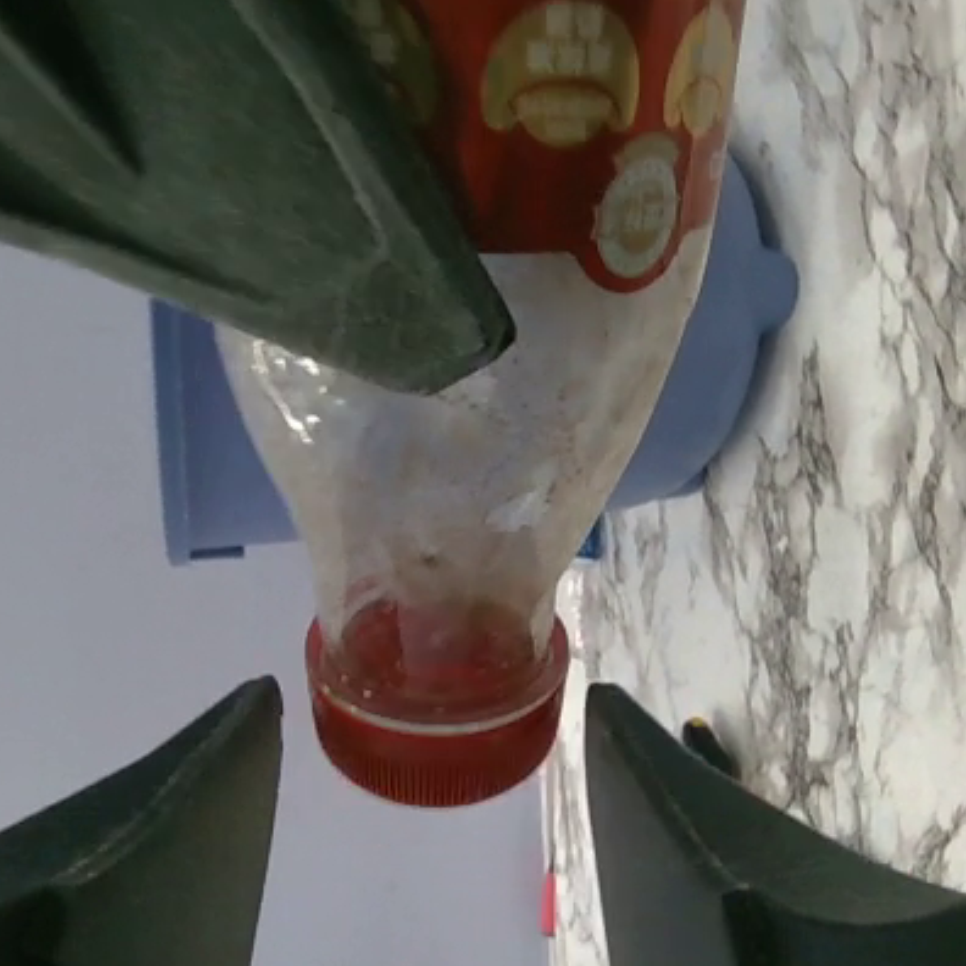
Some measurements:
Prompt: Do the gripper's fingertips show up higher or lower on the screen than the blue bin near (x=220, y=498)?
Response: lower

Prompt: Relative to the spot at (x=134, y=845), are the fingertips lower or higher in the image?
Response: higher

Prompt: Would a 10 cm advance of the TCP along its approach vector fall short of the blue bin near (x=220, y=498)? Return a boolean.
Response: true

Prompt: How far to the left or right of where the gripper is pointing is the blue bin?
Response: 9.5 cm left

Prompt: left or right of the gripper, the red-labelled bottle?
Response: right

